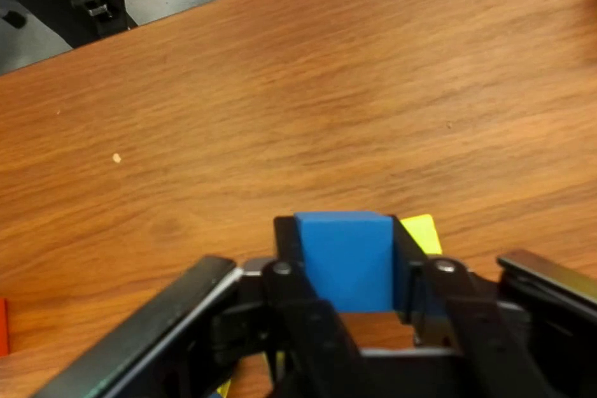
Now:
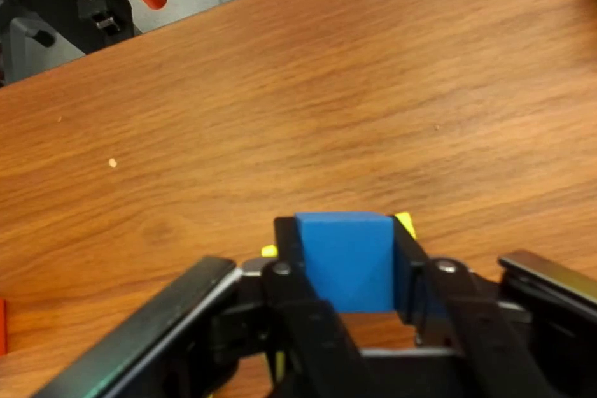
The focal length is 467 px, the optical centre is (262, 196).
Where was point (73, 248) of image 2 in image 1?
[77, 245]
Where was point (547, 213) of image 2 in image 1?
[557, 210]
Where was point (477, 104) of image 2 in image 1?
[489, 102]
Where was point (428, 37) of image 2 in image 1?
[440, 34]
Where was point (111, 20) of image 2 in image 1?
[104, 7]
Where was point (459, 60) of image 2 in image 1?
[471, 58]
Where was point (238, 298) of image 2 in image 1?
on the gripper
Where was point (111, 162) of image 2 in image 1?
[115, 157]
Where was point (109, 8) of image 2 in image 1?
out of view
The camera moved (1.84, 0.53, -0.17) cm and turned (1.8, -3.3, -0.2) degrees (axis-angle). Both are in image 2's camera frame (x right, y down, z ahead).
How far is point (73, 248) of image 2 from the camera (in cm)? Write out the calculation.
Same point in image 1: (77, 245)
Lens distortion: small
Corrected for the turn = (77, 245) rotated by (-1.8, 3.3, 0.2) degrees = (107, 258)
Shift in x = 107 - 73 = 34 px
Pixels from centre = 107 - 262 = -155 px
Depth = (focal length · move right - pixels from centre · move ahead) / shift = (467 · 1.84 - (-155) · (-0.17)) / 34 = (859.28 - 26.35) / 34 = 832.93 / 34 = 24.5 cm
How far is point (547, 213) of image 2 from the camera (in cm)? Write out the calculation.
Same point in image 1: (557, 210)
Lens distortion: small
Corrected for the turn = (557, 210) rotated by (-1.8, 3.3, 0.2) degrees = (597, 227)
Shift in x = 597 - 547 = 50 px
Pixels from centre = 597 - 262 = 335 px
Depth = (focal length · move right - pixels from centre · move ahead) / shift = (467 · 1.84 - 335 · (-0.17)) / 50 = (859.28 - (-56.95)) / 50 = 916.23 / 50 = 18.3 cm
